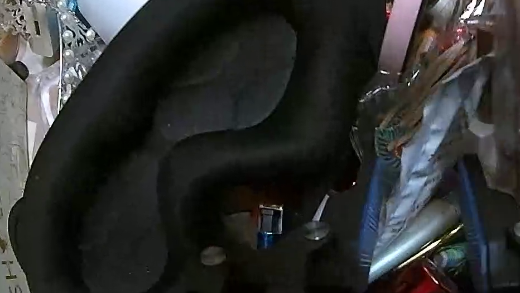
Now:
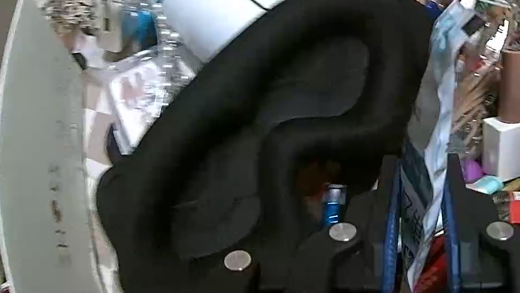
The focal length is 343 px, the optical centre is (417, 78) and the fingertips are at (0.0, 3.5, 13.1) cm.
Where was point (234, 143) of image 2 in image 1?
[131, 165]
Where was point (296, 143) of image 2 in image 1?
[199, 168]
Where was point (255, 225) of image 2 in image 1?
[165, 267]
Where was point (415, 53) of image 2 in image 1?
[366, 37]
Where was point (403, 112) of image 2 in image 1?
[340, 120]
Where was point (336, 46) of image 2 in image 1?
[254, 30]
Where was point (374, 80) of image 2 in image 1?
[304, 75]
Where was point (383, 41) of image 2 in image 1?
[316, 19]
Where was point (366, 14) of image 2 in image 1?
out of view
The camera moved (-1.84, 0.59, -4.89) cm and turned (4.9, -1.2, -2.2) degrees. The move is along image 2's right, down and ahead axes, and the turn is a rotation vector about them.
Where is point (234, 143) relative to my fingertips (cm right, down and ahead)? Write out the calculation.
Same point in image 1: (131, 165)
Lens distortion: too large to triangulate
Depth ≈ 13.2 cm
Right of the camera ≈ -7.9 cm
Down from the camera ≈ 2.8 cm
Offset = (right, down, depth) - fingertips = (-7.9, 2.8, 13.2) - (0.0, 3.5, 13.1) = (-7.9, -0.7, 0.1) cm
Is that point where the fingertips would close? no
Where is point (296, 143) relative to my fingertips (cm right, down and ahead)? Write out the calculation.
Same point in image 1: (199, 168)
Lens distortion: too large to triangulate
Depth ≈ 13.7 cm
Right of the camera ≈ -5.1 cm
Down from the camera ≈ 2.8 cm
Offset = (right, down, depth) - fingertips = (-5.1, 2.8, 13.7) - (0.0, 3.5, 13.1) = (-5.1, -0.7, 0.6) cm
Is that point where the fingertips would close? no
